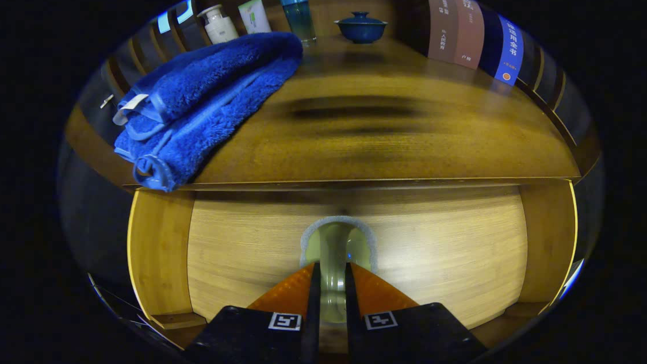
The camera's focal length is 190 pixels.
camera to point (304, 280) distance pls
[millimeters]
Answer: Roughly 109 millimeters
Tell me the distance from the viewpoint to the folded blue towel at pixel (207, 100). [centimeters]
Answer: Roughly 9.8 centimeters
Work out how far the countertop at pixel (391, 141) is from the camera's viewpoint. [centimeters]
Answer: Roughly 9.2 centimeters
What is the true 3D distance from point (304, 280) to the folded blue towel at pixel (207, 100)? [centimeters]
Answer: Roughly 15.4 centimeters
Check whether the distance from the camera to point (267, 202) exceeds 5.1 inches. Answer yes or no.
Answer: Yes
